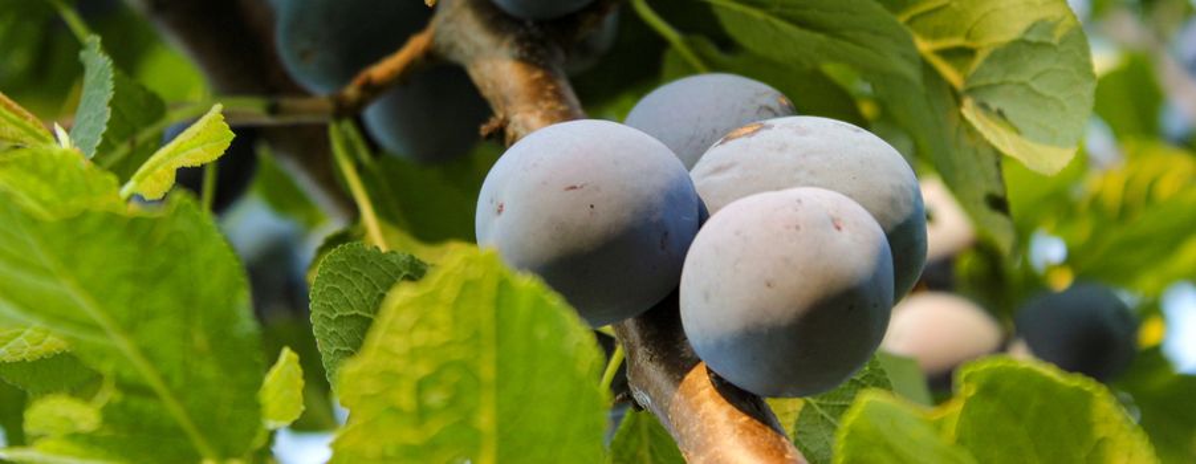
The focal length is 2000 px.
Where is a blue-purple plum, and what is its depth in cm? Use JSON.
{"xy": [824, 170], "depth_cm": 35.3}
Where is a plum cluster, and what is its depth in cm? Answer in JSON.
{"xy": [751, 245], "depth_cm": 33.0}
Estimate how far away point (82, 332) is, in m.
0.31
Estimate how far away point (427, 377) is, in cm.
30.3
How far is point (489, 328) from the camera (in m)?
0.30
